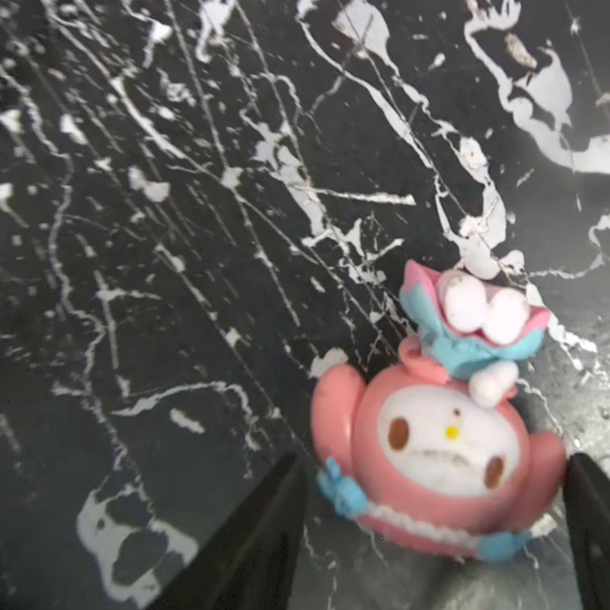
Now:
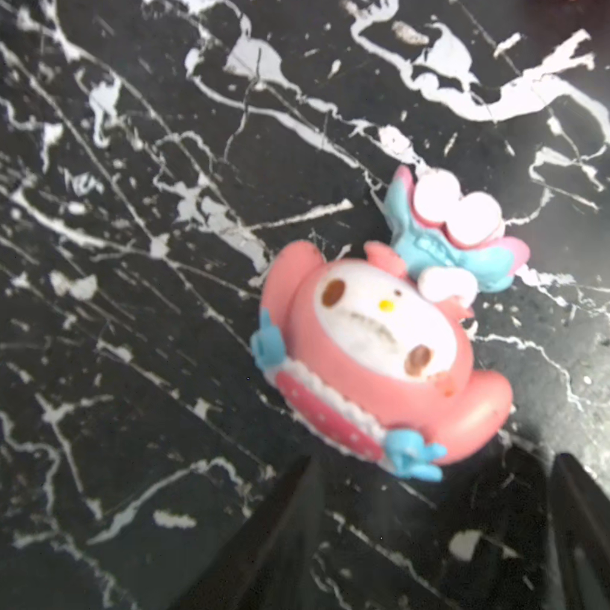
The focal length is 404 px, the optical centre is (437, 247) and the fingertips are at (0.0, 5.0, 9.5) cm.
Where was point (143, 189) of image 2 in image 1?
[229, 118]
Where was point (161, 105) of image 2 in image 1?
[265, 39]
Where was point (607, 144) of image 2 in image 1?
out of view
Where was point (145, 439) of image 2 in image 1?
[178, 345]
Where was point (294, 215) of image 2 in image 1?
[359, 193]
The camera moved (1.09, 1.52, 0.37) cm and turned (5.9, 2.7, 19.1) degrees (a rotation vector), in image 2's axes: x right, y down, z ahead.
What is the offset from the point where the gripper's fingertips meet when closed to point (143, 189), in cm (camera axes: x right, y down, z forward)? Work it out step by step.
In image 1: (229, 118)
Lens distortion: small
Corrected for the turn = (229, 118) rotated by (-5.9, -2.7, -19.1) degrees = (184, 237)
Parallax in y = 237 - 189 = 48 px
Pixels from centre = 237 - 247 = -10 px
Depth = (focal length × move down - pixels from centre × move ahead) / parallax = (404 × 1.52 - (-10) × 0.37) / 48 = (614.08 - (-3.7)) / 48 = 617.78 / 48 = 12.9 cm
Right of the camera ≈ -9.4 cm
Down from the camera ≈ -1.7 cm
From the fingertips = (right, down, depth) - fingertips = (-9.4, -1.7, 12.9) - (0.0, 5.0, 9.5) = (-9.4, -6.7, 3.4) cm
Between the fingers? no
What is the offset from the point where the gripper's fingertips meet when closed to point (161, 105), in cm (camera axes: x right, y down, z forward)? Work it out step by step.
In image 1: (265, 39)
Lens distortion: small
Corrected for the turn = (265, 39) rotated by (-5.9, -2.7, -19.1) degrees = (198, 153)
Parallax in y = 153 - 105 = 48 px
Pixels from centre = 153 - 247 = -94 px
Depth = (focal length × move down - pixels from centre × move ahead) / parallax = (404 × 1.52 - (-94) × 0.37) / 48 = (614.08 - (-34.78)) / 48 = 648.86 / 48 = 13.5 cm
Right of the camera ≈ -9.2 cm
Down from the camera ≈ -4.4 cm
From the fingertips = (right, down, depth) - fingertips = (-9.2, -4.4, 13.5) - (0.0, 5.0, 9.5) = (-9.2, -9.4, 4.0) cm
Between the fingers? no
